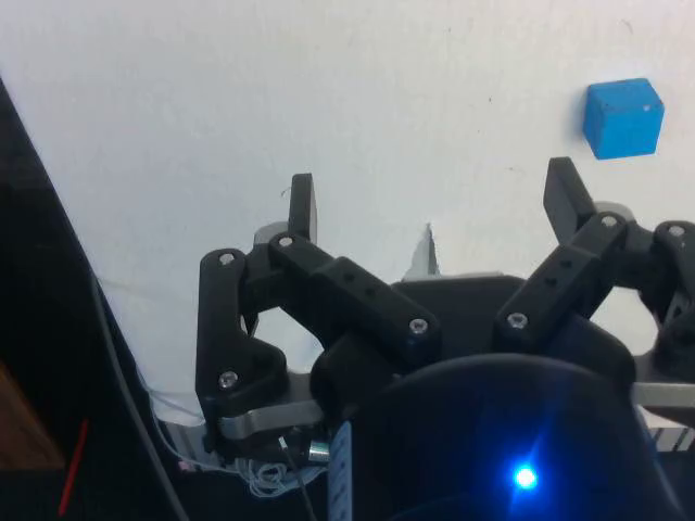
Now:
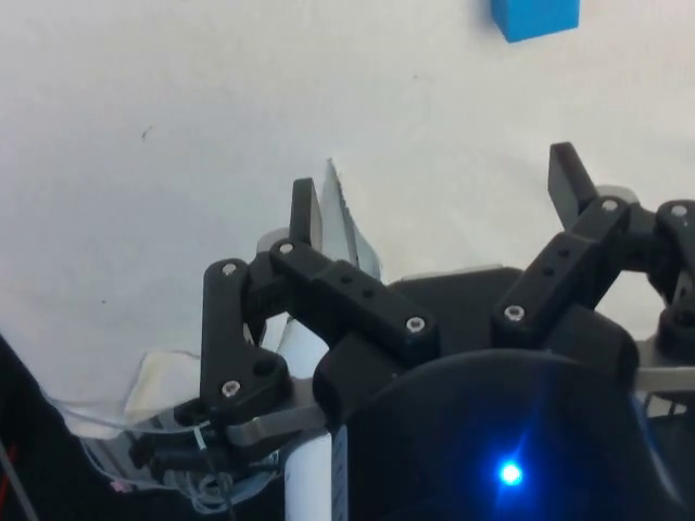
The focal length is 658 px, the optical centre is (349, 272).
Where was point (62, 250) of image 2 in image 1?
[193, 273]
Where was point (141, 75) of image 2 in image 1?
[292, 150]
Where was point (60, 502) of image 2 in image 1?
[129, 474]
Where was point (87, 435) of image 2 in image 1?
[171, 421]
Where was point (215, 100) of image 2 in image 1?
[346, 172]
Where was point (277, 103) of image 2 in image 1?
[395, 179]
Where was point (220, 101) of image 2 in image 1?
[350, 174]
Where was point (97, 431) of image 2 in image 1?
[182, 418]
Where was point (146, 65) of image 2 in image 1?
[297, 143]
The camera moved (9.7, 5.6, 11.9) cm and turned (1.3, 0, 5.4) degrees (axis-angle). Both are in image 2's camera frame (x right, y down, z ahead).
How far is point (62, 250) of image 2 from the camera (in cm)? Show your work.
Same point in image 1: (193, 273)
Lens distortion: small
Without the rotation = (193, 273) rotated by (-1.3, 0, -5.4) degrees = (194, 303)
Disparity in x = 194 − 62 = 132 px
Pixels from centre = 194 − 349 = -155 px
Depth = (focal length × move right − pixels from centre × move ahead) ÷ disparity = (658 × 9.7 − (-155) × 11.9) ÷ 132 = (6382.6 − (-1844.5)) ÷ 132 = 8227.1 ÷ 132 = 62.3 cm
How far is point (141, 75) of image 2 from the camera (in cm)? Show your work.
Same point in image 1: (292, 150)
Lens distortion: small
Without the rotation = (292, 150) rotated by (-1.3, 0, -5.4) degrees = (282, 171)
Disparity in x = 282 − 141 = 141 px
Pixels from centre = 282 − 349 = -67 px
Depth = (focal length × move right − pixels from centre × move ahead) ÷ disparity = (658 × 9.7 − (-67) × 11.9) ÷ 141 = (6382.6 − (-797.3)) ÷ 141 = 7179.9 ÷ 141 = 50.9 cm
